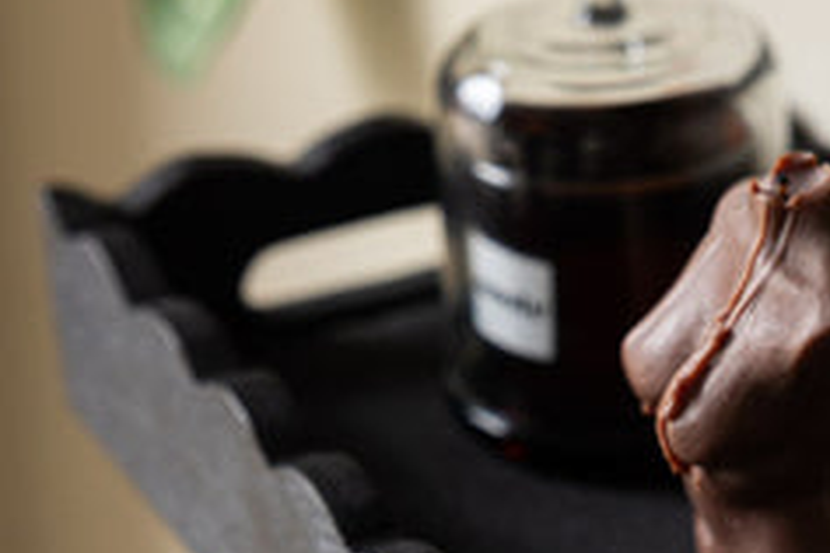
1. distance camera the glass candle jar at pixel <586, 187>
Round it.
around 89 centimeters
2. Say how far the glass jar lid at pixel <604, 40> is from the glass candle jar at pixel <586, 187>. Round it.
around 4 centimeters
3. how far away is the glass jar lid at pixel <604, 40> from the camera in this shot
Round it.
around 91 centimeters
